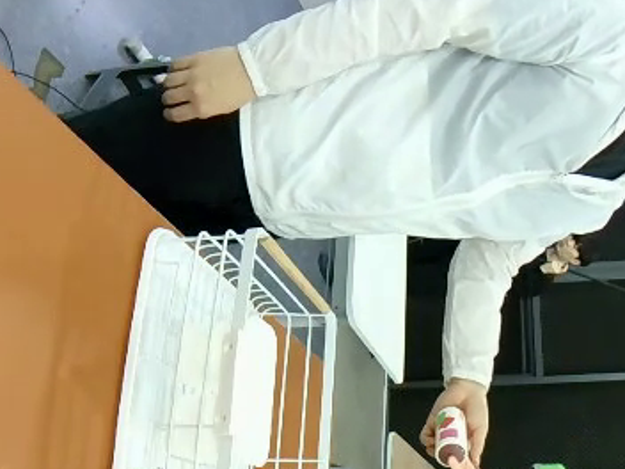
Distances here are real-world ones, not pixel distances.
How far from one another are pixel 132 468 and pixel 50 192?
30.0cm

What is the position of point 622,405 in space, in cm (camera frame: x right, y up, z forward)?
(196.4, -105.2, 364.6)

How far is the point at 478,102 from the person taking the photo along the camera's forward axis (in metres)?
0.794

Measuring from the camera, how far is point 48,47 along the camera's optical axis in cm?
163.6

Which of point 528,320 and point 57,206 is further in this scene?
point 528,320

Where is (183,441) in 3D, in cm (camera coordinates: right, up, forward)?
(-15.8, -24.8, 74.2)

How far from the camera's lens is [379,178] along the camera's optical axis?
841 millimetres

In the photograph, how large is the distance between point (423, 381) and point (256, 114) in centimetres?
354.7

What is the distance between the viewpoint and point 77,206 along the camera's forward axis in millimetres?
620

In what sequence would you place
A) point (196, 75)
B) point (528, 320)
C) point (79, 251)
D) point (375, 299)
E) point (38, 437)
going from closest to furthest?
point (38, 437) < point (79, 251) < point (196, 75) < point (375, 299) < point (528, 320)

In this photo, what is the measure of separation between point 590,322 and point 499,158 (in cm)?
358.2

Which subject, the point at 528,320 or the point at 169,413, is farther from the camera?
the point at 528,320

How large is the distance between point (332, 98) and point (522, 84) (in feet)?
0.806

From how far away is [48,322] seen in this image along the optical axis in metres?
0.562

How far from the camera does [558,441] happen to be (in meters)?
3.704

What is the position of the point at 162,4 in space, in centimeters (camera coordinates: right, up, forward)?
(-54.8, 84.7, 222.1)

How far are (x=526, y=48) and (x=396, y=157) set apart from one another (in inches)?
8.58

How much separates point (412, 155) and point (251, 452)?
423 mm

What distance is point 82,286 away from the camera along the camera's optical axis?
2.020 ft

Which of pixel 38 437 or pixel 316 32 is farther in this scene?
pixel 316 32

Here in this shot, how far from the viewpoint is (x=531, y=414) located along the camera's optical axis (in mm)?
3835

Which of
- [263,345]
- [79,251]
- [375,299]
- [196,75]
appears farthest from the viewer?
[375,299]

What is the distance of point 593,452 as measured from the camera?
11.783 ft
